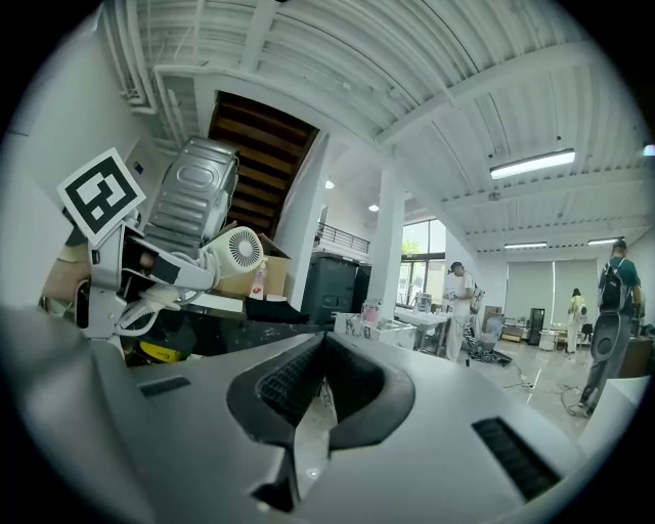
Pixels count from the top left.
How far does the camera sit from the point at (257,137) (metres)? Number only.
1.54
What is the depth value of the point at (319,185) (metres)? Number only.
1.45
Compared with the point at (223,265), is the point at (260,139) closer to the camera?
No
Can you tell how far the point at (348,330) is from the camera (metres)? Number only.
1.04
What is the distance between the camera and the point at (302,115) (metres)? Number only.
1.29
